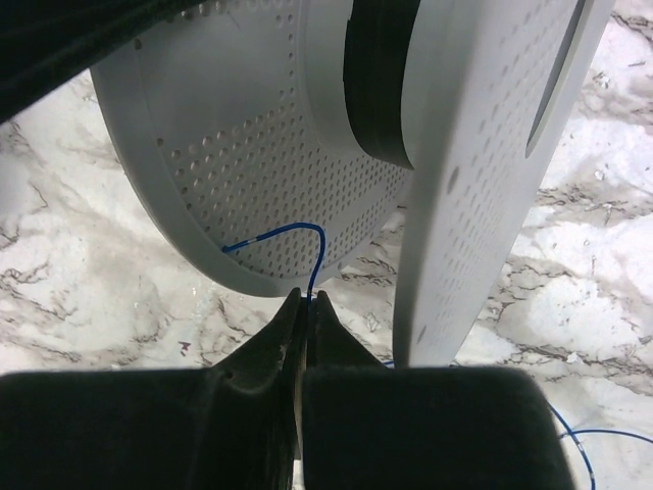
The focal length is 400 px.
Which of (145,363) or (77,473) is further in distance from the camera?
(145,363)

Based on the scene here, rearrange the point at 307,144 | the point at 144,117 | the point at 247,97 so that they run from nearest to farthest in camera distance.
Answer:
the point at 144,117 → the point at 247,97 → the point at 307,144

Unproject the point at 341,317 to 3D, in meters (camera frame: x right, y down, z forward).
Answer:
(0.007, 0.042, 0.240)

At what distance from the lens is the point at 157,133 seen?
84 millimetres

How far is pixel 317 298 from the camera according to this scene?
5.20 inches

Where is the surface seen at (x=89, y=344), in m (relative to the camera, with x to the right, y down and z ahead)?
(-0.149, 0.060, 0.245)

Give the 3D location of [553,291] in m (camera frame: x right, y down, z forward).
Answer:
(0.133, 0.026, 0.236)

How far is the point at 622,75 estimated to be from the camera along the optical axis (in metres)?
0.224

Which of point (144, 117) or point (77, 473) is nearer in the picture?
point (77, 473)

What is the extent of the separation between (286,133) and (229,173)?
22 millimetres

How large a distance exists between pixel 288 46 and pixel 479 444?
10.1cm

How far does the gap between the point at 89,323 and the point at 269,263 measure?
17.2 centimetres

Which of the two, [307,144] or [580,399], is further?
[580,399]

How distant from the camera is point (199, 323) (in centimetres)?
24.3

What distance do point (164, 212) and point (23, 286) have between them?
0.703ft

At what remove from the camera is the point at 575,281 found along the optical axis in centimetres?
23.6

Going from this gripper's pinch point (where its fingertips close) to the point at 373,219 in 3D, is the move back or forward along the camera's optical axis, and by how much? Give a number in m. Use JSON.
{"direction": "forward", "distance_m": 0.059}

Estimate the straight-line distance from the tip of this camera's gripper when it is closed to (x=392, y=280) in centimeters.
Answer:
9.9

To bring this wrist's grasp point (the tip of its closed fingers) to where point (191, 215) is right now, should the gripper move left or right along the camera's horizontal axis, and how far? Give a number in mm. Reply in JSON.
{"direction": "left", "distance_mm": 29}

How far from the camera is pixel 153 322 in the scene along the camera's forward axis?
0.243 m

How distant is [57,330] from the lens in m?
0.245

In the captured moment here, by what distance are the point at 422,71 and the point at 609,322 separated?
0.224m

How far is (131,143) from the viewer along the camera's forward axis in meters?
0.079

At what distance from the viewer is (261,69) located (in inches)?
3.90

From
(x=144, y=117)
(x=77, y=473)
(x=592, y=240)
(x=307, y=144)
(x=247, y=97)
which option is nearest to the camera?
(x=77, y=473)

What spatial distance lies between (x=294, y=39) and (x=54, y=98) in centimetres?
20.4

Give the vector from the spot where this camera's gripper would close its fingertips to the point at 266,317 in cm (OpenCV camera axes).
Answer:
(-3.2, 2.3, 9.2)
